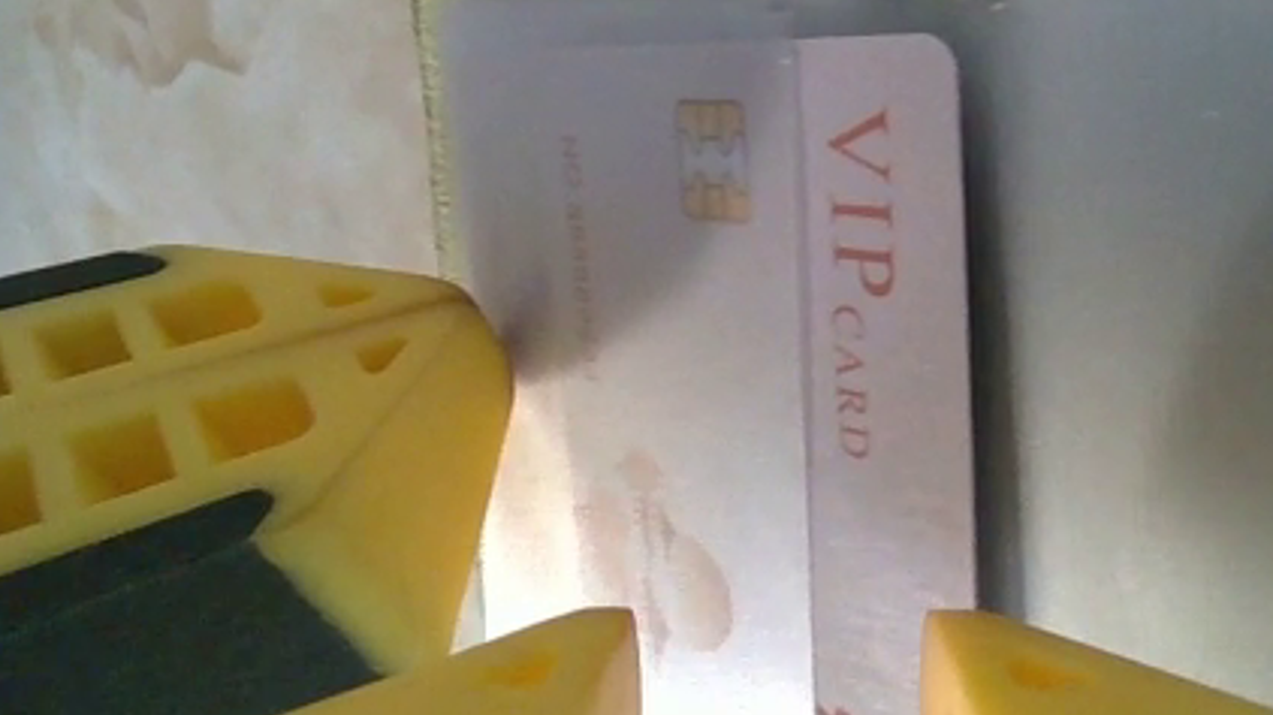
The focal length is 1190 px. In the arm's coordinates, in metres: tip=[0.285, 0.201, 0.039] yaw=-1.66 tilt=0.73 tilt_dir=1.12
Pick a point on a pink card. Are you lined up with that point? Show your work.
Pink card: pixel (867, 363)
Going straight down, the gripper lands at: (928, 567)
Error right in the image ≈ -0.007 m
Error up in the image ≈ 0.018 m
Image right, in the arm's axes = (cos(yaw), sin(yaw)) = (cos(-1.66), sin(-1.66)) = (-0.089, -0.996)
Image up, in the arm's axes = (-sin(yaw), cos(yaw)) = (0.996, -0.089)
Move = error right × image right + error up × image up = -0.007 × (-0.089, -0.996) + 0.018 × (0.996, -0.089) = (0.019, 0.005) m
Goal = tip + move = (0.285, 0.201) + (0.019, 0.005) = (0.304, 0.206) m
Distance to move = √(0.019² + 0.005²) = 0.01965 m
Lined up (within 0.02 m)? 0.01965 < 0.02, so yes
